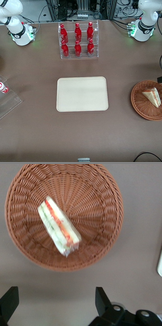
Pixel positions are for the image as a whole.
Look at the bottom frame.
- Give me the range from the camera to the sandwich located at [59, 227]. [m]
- About 0.292 m.
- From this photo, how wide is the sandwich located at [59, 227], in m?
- About 0.057 m.
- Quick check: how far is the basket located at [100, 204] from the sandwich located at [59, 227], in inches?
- About 5.6 in.
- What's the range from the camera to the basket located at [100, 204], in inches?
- About 14.0 in.
